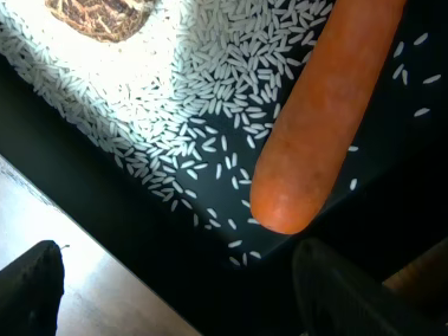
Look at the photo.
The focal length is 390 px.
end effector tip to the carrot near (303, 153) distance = 0.070 m
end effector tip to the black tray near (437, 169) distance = 0.125 m
